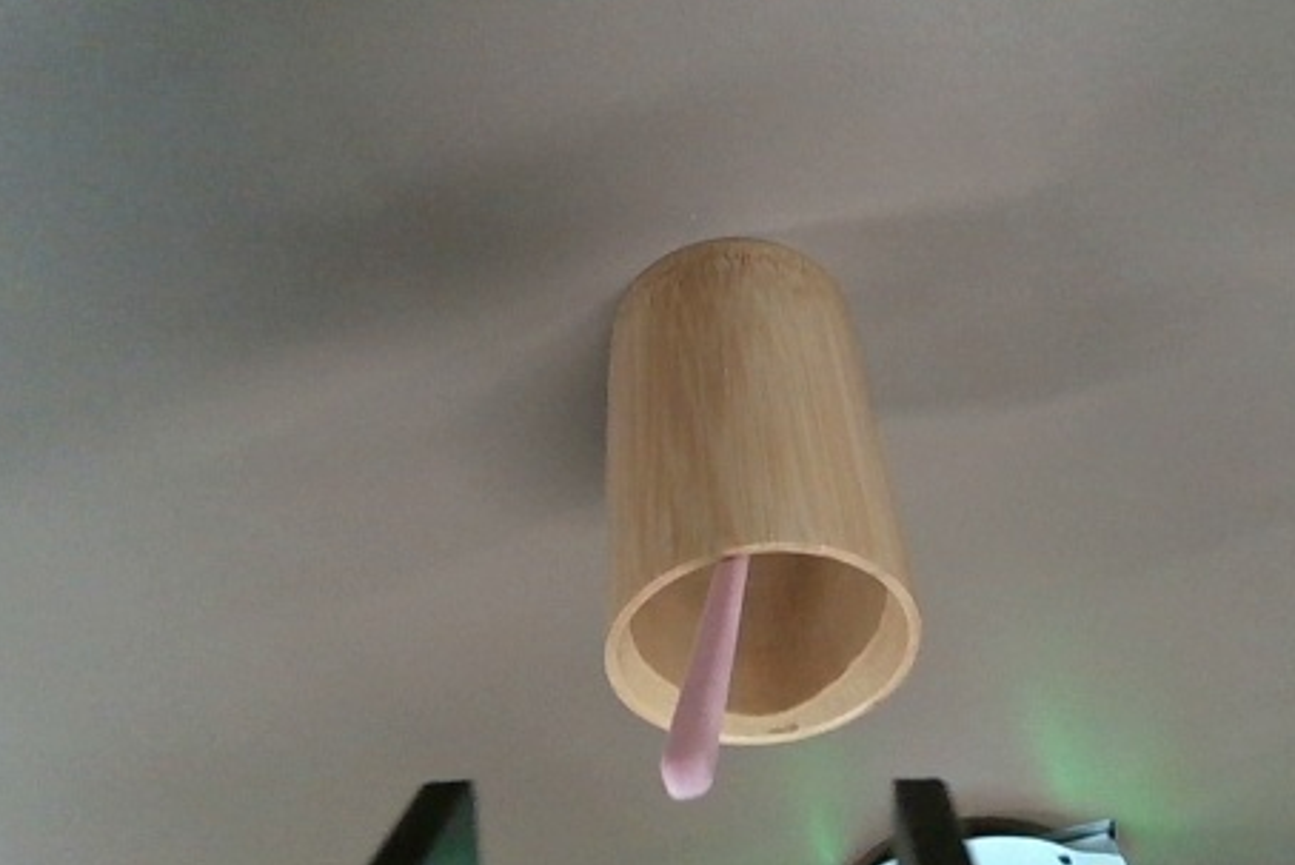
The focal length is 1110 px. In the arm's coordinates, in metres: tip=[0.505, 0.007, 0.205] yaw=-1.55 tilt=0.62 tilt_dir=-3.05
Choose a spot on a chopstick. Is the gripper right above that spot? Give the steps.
Chopstick: pixel (705, 686)
Where the gripper would land: (685, 741)
Gap right in the image ~ 0.004 m
Gap up in the image ~ -0.004 m
Image right, in the arm's axes = (cos(yaw), sin(yaw)) = (cos(-1.55), sin(-1.55)) = (0.021, -1.000)
Image up, in the arm's axes = (-sin(yaw), cos(yaw)) = (1.000, 0.021)
Move = gap right * image right + gap up * image up = 0.004 * (0.021, -1.000) + (-0.004) * (1.000, 0.021) = (-0.004, -0.004) m
Goal = tip + move = (0.505, 0.007) + (-0.004, -0.004) = (0.501, 0.003) m
Length of the move = sqrt((-0.004)**2 + (-0.004)**2) = 0.006 m
Lined up (within 0.02 m)? 0.006 < 0.02, so yes
